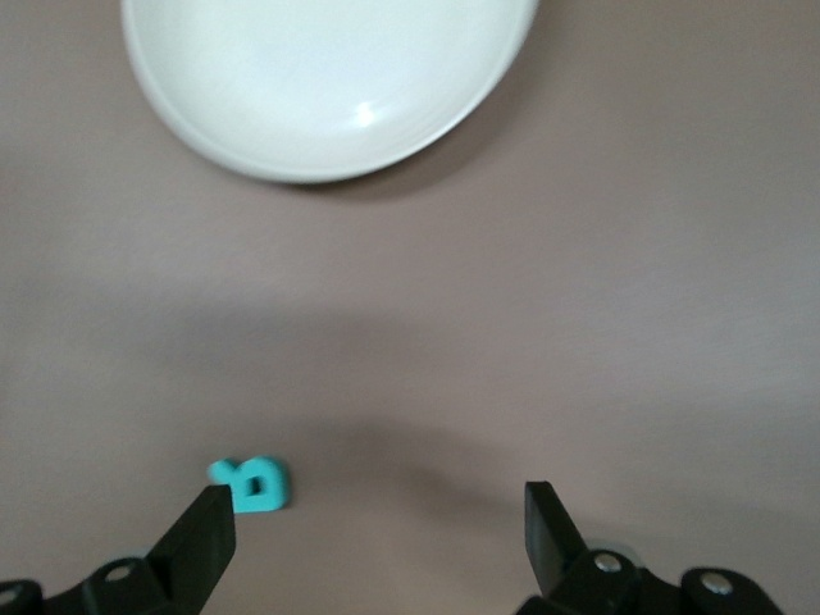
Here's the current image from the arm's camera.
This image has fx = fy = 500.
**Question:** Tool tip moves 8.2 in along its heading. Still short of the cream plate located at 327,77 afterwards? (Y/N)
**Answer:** N

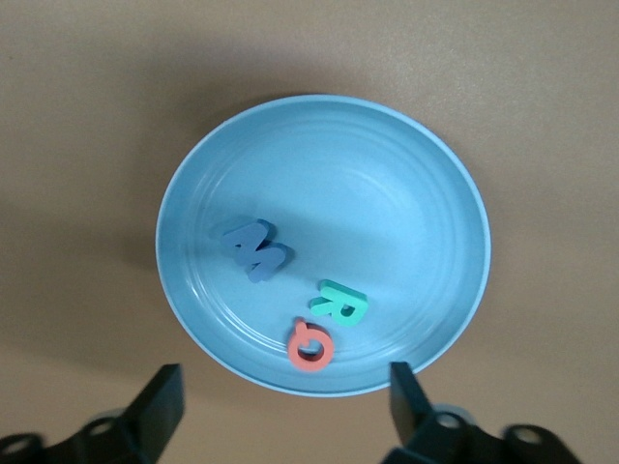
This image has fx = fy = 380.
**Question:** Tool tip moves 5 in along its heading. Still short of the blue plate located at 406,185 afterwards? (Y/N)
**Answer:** N

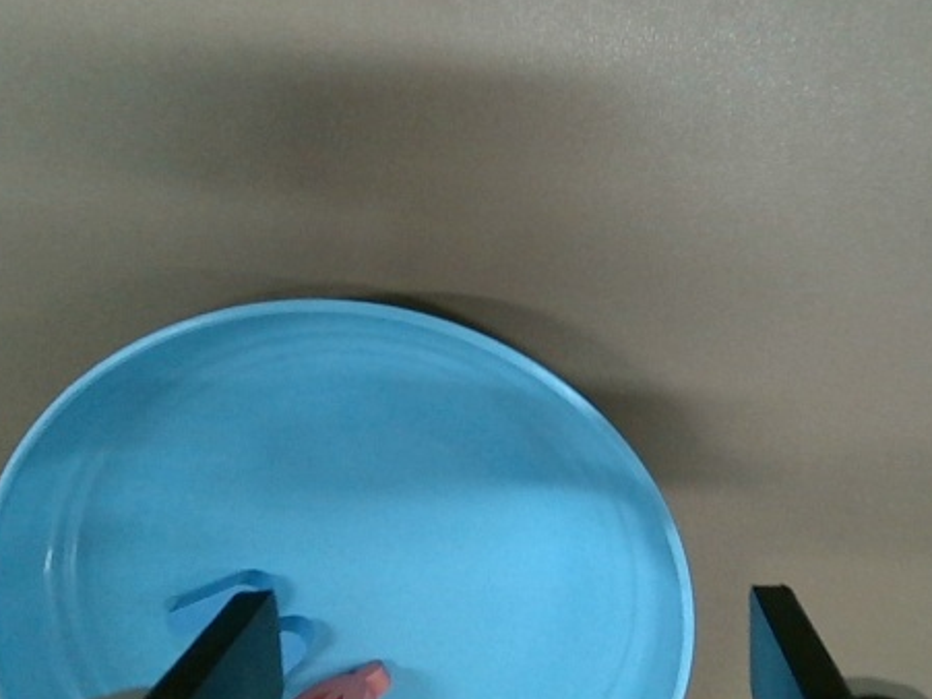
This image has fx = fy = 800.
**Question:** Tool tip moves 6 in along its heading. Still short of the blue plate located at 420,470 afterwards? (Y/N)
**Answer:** N

